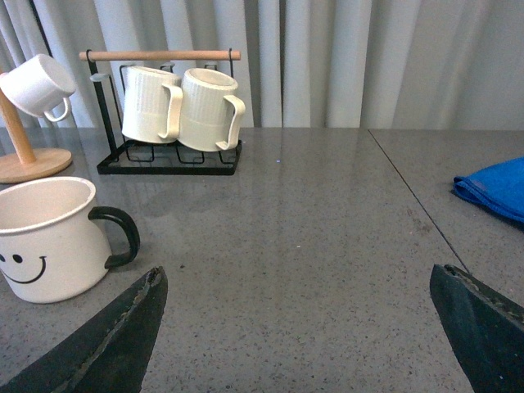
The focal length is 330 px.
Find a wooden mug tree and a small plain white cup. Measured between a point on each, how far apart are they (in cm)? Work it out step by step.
Wooden mug tree: at (28, 164), depth: about 53.6 cm
Small plain white cup: at (153, 93), depth: about 44.3 cm
Difference across the image: about 25.5 cm
Depth difference = 53.6 - 44.3 = 9.3 cm
Total distance = sqrt(difference across the image^2 + depth difference^2) = sqrt(25.5^2 + 9.3^2) = 27.1 cm
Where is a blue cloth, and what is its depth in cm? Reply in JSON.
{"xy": [495, 187], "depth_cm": 41.8}
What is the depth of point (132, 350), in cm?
7.7
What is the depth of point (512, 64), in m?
0.666
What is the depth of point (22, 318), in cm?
27.5
